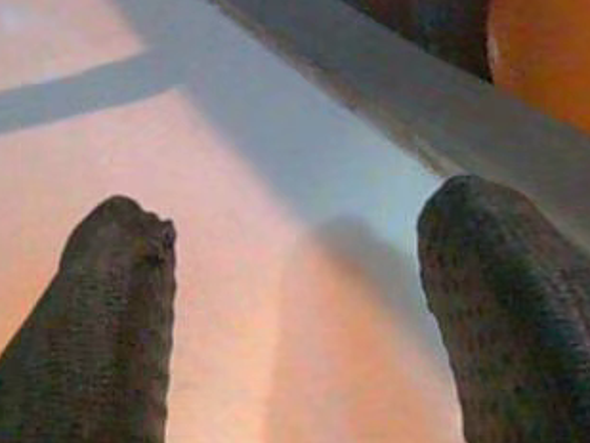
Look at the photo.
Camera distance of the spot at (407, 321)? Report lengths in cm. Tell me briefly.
In this image, the depth of the spot at (407, 321) is roughly 13.7cm.
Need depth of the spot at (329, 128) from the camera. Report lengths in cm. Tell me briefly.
In camera coordinates, the spot at (329, 128) has a depth of 19.0cm.
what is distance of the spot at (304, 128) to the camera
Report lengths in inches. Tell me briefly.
The spot at (304, 128) lies at roughly 7.6in from the camera.
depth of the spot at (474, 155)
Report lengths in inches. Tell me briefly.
The spot at (474, 155) sits 6.4in from the camera.
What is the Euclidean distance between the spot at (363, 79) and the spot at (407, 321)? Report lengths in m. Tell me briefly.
Measured in 3D, the distance from the spot at (363, 79) to the spot at (407, 321) is 0.082m.
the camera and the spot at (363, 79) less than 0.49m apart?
Yep
